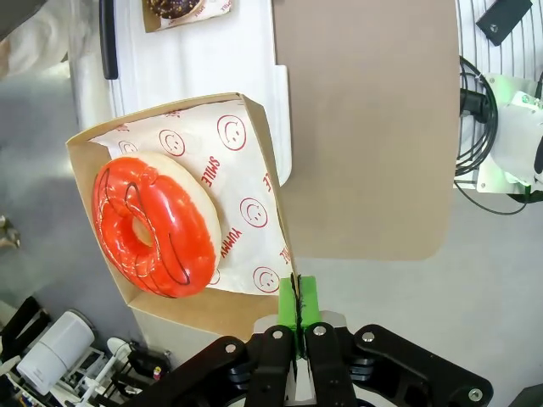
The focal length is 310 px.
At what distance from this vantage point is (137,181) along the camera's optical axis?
13.9cm

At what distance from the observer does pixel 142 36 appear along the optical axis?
1.352 feet

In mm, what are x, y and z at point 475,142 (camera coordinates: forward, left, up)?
(470, -378, 120)

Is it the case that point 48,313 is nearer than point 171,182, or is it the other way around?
point 171,182

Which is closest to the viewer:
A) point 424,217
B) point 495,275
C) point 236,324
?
point 236,324

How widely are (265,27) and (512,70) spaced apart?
0.477 meters

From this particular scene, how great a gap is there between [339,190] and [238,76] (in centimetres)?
22.4

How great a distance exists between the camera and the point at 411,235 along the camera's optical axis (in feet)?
1.512

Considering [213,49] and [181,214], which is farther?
[213,49]

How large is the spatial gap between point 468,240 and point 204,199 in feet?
4.683

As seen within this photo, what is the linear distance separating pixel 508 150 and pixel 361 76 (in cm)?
30.5

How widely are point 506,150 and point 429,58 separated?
0.782 feet

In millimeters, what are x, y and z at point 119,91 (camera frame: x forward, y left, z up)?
(457, 258, 199)

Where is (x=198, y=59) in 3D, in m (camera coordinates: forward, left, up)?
(0.411, 0.106, 0.218)

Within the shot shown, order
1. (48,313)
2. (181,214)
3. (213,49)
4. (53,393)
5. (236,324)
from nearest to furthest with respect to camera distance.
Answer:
(181,214), (236,324), (213,49), (53,393), (48,313)

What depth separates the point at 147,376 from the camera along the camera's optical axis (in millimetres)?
2295

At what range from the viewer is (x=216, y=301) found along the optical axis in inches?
8.15

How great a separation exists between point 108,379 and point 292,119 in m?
2.728

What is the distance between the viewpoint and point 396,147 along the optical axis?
0.412 m

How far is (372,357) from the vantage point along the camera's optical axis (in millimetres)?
91

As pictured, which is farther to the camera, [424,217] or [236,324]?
[424,217]

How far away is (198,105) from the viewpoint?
0.139 m

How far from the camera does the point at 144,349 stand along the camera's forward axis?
7.838 feet
